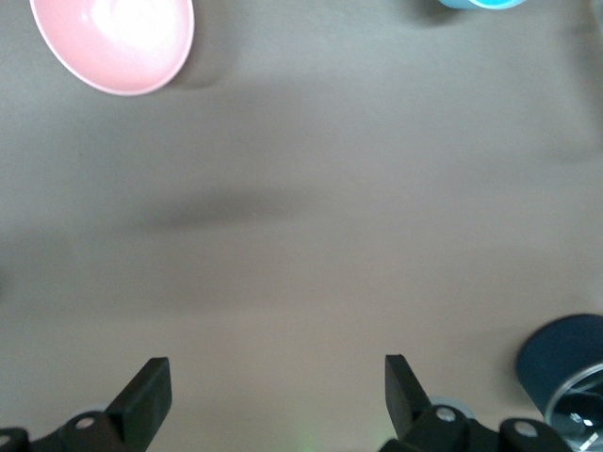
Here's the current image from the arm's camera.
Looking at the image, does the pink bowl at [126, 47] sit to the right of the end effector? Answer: no
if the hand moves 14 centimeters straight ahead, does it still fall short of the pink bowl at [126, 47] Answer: yes
